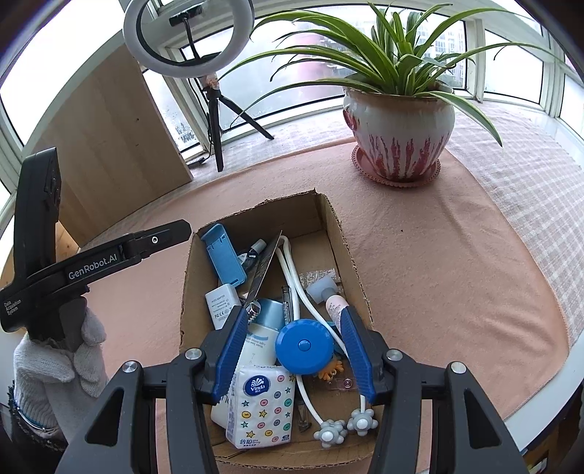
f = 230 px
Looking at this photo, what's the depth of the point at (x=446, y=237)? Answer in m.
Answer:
0.241 m
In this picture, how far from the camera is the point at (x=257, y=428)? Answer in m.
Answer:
0.138 m
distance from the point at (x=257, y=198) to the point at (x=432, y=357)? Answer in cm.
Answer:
33.8 cm
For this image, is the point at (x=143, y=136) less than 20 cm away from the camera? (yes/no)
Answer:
no
